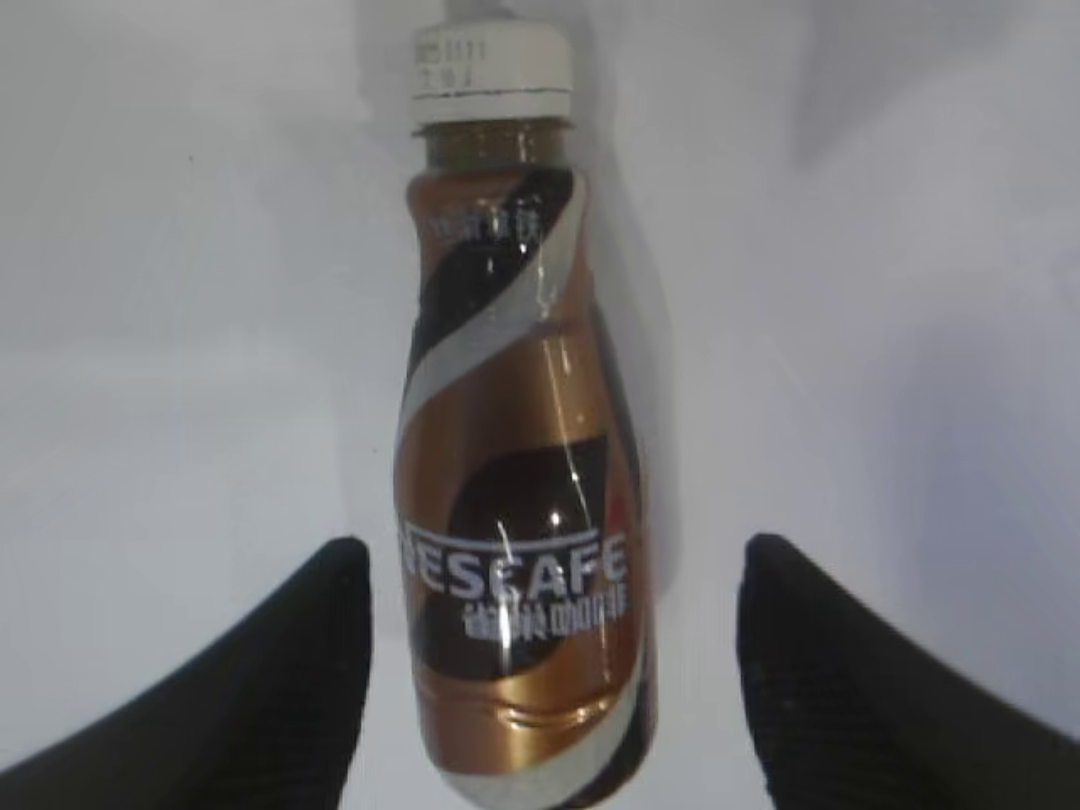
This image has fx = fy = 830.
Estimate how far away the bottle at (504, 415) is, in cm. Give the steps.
True span ≈ 4.7 cm
Edge pixels: (399, 426), (624, 403)
Apparent span = √((624 - 399)² + (426 - 403)²) = 226 px
Distance from the camera = focal length × true span / apparent span = 830 × 4.7 / 226 = 17.3 cm
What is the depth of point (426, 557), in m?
0.170
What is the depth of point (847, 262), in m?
0.198
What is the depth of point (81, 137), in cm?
19.5
